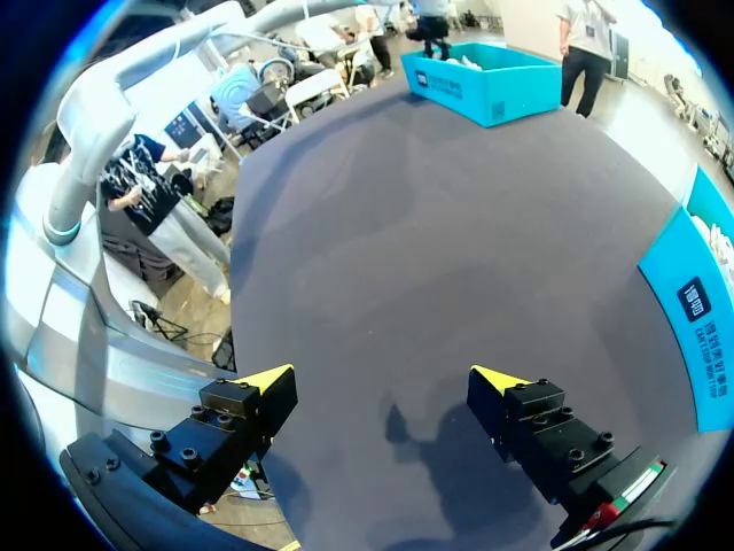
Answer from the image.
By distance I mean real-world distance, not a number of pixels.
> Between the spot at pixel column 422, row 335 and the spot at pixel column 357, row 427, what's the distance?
13.8cm
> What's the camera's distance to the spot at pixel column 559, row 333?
22.7cm
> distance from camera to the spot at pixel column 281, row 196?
50.4cm
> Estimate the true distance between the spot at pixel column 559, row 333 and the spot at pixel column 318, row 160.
60.3cm
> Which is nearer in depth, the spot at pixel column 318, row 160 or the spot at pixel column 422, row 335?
the spot at pixel column 422, row 335
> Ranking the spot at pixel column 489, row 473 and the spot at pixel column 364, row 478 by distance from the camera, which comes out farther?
the spot at pixel column 364, row 478
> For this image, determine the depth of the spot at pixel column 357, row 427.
25.1cm
